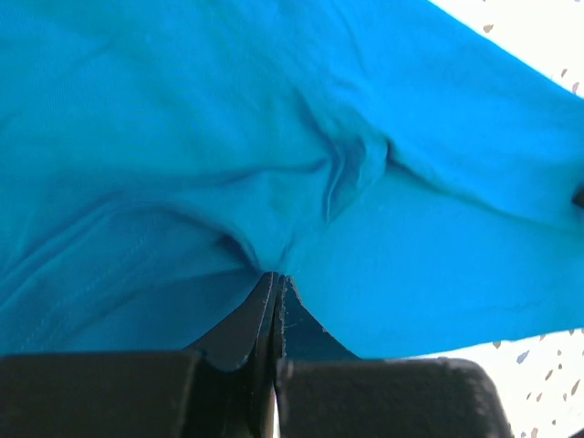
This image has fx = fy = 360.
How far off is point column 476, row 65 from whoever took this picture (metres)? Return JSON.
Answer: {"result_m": 0.207}
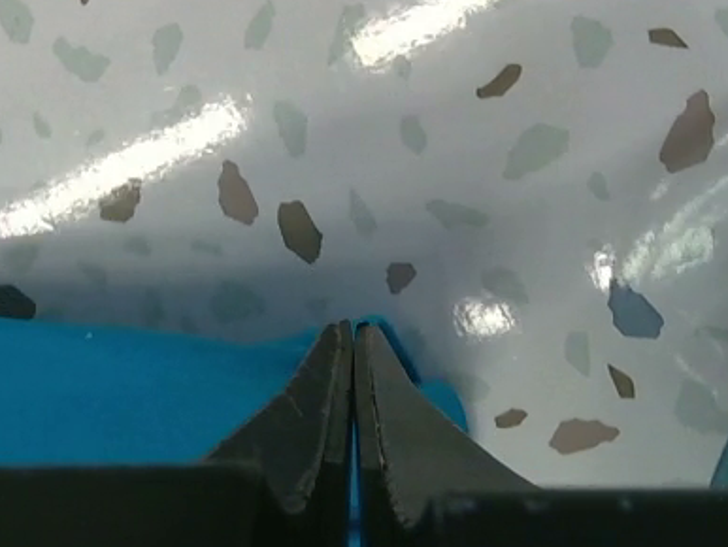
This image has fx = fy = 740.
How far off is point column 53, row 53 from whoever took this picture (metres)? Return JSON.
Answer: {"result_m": 0.230}
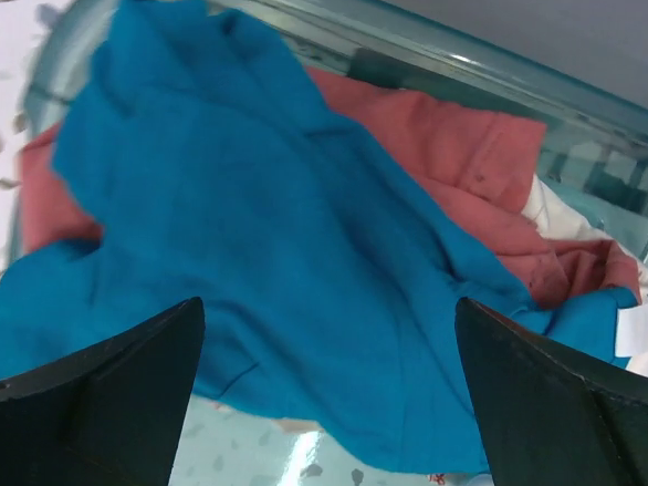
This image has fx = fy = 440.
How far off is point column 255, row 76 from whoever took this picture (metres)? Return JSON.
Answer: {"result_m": 0.163}
